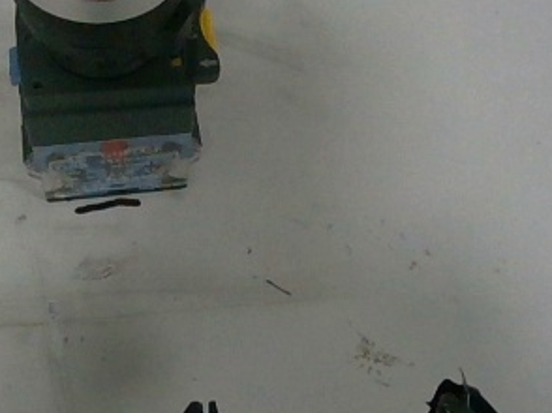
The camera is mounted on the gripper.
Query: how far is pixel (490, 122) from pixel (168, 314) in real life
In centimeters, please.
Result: Approximately 9.7 cm.
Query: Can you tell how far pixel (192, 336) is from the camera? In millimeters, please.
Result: Approximately 159 mm.
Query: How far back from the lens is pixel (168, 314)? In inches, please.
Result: Approximately 6.3 in.
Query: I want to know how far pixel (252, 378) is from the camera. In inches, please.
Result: Approximately 6.2 in.
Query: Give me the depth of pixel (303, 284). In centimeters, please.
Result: Approximately 16.8 cm.
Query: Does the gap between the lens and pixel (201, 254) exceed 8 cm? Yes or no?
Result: Yes.
